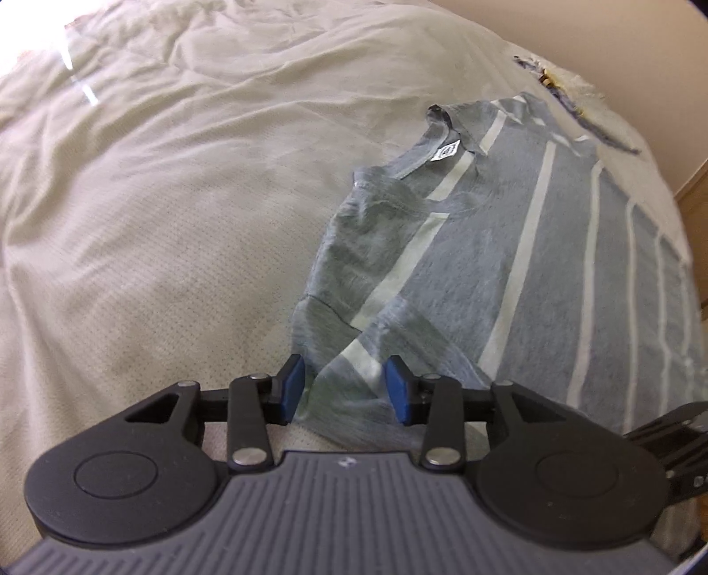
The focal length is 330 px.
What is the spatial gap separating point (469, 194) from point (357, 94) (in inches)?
6.42

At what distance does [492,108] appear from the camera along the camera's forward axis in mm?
377

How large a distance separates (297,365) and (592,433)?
0.330 feet

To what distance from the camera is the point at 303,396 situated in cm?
14.9

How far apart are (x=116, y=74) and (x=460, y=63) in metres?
0.507

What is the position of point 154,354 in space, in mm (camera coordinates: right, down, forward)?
(-93, 35, 135)

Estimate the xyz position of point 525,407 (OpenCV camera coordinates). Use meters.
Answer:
(0.048, 0.035, 0.077)

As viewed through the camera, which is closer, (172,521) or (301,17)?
(172,521)

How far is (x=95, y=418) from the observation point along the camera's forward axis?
10.7 cm

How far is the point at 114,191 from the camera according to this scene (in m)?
0.184

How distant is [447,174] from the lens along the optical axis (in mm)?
279

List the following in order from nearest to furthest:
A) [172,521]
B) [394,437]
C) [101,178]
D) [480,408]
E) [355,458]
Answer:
[172,521] < [355,458] < [480,408] < [394,437] < [101,178]

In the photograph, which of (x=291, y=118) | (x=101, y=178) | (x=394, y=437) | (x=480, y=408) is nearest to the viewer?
(x=480, y=408)

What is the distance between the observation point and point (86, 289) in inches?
5.43

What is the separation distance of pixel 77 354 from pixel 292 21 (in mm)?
592

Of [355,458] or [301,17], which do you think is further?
[301,17]

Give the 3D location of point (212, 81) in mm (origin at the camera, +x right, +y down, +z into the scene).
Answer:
(-155, -225, 299)

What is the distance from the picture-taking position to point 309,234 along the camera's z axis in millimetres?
203

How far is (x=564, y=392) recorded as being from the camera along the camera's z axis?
179 millimetres

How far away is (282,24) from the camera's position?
43.2 cm

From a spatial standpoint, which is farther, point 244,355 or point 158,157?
point 158,157

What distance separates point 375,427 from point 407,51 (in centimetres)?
45.4

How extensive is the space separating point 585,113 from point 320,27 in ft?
1.733
